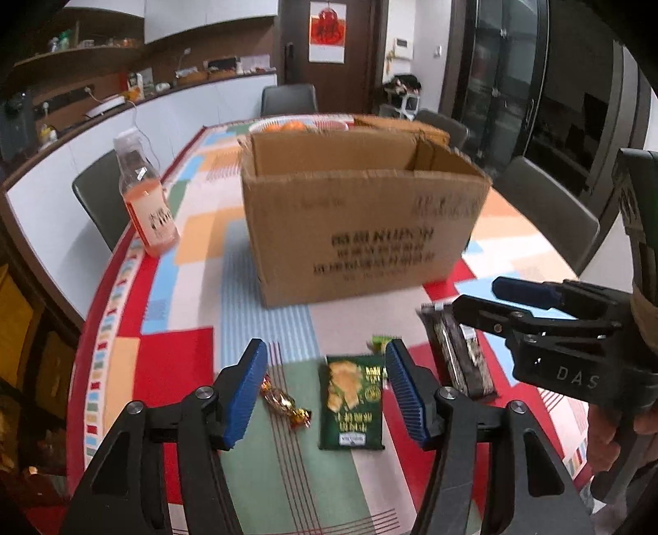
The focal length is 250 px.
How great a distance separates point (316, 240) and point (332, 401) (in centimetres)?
13.4

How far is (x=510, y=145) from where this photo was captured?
1.121 metres

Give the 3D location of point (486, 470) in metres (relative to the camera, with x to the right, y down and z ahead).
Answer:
(0.149, 0.178, 0.149)

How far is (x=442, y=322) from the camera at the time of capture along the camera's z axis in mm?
249

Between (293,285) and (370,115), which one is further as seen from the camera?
(370,115)

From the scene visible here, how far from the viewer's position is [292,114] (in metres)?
1.404

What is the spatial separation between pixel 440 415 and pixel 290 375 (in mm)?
173

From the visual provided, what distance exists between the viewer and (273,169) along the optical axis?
0.950 feet

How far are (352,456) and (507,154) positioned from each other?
5.935 ft

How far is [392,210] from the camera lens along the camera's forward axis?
0.199 metres

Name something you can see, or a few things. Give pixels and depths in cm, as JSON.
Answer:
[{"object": "tablecloth", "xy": [181, 305], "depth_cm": 26.8}, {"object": "wrapped candy", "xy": [284, 401], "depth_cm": 19.0}, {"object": "dark green snack packet", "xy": [354, 405], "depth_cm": 18.8}, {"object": "bottle", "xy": [146, 206], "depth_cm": 26.8}, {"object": "cardboard box", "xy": [362, 222], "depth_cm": 20.4}]

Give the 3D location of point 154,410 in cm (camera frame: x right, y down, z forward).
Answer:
(-6.0, 4.5, 6.5)

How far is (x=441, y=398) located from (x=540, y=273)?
43.7cm

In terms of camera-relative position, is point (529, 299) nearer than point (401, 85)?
Yes

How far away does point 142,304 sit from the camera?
0.263m

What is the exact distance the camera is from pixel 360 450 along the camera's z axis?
6.92 inches

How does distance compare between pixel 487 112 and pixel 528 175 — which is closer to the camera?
pixel 528 175

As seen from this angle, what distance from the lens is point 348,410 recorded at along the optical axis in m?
0.185
